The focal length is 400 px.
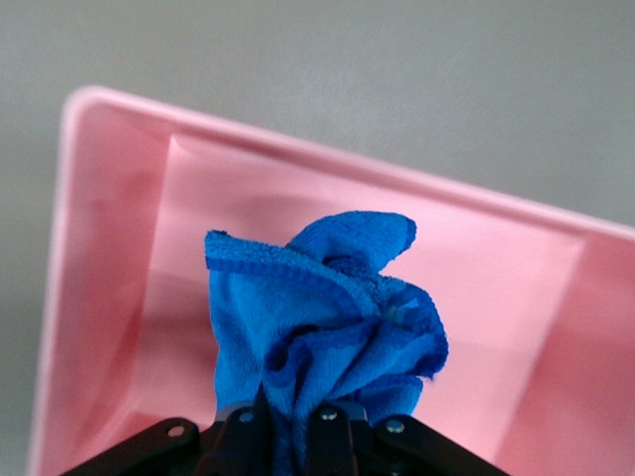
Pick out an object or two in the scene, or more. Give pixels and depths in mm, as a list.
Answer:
- rag [321,319]: 151 mm
- bin [116,249]: 233 mm

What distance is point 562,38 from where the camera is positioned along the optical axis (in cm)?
24.9

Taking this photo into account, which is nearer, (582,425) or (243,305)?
(243,305)

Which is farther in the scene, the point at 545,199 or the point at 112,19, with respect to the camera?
the point at 545,199

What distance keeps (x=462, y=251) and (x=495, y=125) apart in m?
0.088

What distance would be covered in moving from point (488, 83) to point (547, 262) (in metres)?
0.135

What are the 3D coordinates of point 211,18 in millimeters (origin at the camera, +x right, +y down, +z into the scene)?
(-65, -134, 242)

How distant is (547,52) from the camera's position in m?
0.251

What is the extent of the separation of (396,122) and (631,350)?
7.67 inches

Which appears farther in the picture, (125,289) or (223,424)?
(125,289)

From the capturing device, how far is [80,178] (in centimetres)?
18.3

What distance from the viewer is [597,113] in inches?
10.28

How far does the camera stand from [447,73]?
0.829 ft

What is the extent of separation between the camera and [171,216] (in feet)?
0.899

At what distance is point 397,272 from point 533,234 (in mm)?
101

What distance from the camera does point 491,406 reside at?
311mm

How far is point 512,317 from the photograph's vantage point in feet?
0.965

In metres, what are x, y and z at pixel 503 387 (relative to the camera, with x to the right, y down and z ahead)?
(0.146, 0.118, 0.307)
